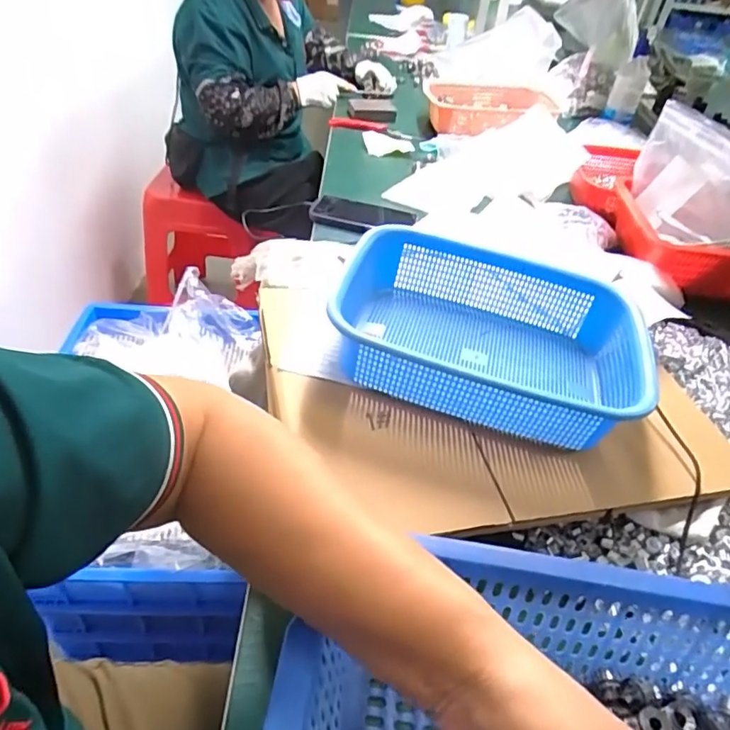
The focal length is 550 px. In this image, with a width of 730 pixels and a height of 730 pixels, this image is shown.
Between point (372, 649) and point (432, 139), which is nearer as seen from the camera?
point (372, 649)

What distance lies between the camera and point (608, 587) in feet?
1.150

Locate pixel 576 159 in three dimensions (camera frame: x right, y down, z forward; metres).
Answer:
(0.376, -0.365, 0.983)

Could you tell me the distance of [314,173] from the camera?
1.451 meters

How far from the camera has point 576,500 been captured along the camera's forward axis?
0.454 meters

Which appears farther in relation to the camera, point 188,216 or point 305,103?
point 188,216

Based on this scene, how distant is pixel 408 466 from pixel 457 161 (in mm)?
740

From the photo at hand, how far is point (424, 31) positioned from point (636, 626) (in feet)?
5.764

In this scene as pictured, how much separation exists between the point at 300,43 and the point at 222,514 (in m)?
1.494

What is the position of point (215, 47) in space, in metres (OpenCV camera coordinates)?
(-0.387, -0.824, 1.436)

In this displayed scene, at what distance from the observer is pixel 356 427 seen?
1.571 ft

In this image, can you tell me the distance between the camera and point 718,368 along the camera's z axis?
66.1 centimetres

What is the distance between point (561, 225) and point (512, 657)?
2.207ft

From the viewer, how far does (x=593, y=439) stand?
47.9cm

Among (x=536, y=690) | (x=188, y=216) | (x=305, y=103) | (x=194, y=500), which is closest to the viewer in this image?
(x=536, y=690)

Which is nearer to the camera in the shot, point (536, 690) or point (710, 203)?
point (536, 690)

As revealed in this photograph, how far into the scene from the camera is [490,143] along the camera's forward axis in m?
1.018

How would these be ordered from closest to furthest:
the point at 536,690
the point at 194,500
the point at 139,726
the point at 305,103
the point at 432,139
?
the point at 536,690 → the point at 194,500 → the point at 139,726 → the point at 432,139 → the point at 305,103

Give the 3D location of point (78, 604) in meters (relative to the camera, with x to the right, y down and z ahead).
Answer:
(-0.431, 0.361, 0.831)

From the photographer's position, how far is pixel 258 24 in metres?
1.439

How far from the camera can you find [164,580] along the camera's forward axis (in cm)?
78.2

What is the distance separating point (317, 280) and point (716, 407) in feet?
1.603

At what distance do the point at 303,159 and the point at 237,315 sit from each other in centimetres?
51.4
